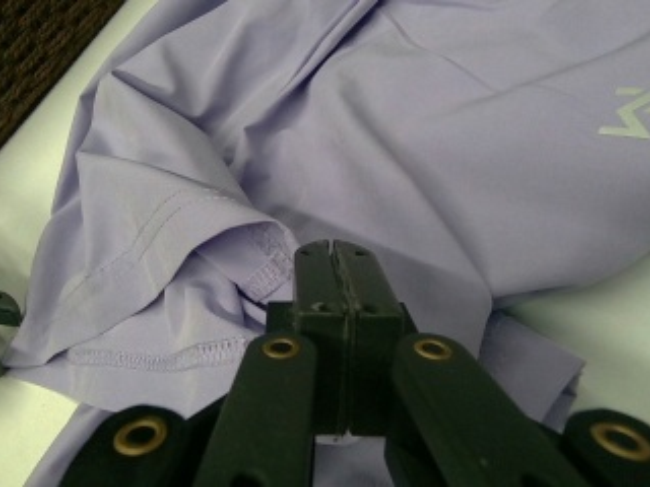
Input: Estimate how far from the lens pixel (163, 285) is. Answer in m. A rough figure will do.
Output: Looks like 0.16 m.
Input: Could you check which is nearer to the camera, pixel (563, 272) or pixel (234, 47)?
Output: The closer one is pixel (563, 272).
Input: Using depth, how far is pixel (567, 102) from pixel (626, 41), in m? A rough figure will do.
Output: 0.04 m
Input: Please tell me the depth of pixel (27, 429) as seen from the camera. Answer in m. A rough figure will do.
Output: About 0.18 m.
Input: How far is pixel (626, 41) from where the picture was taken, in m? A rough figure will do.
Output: Somewhere near 0.15 m.
